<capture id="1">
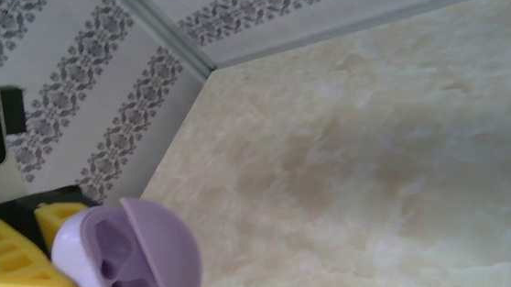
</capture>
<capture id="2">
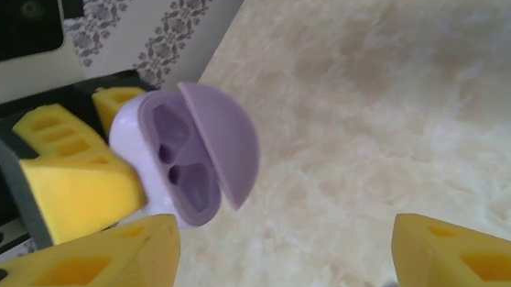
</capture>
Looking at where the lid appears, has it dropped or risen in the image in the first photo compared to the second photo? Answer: Dropped
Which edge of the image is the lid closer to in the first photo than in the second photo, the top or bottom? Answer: Bottom
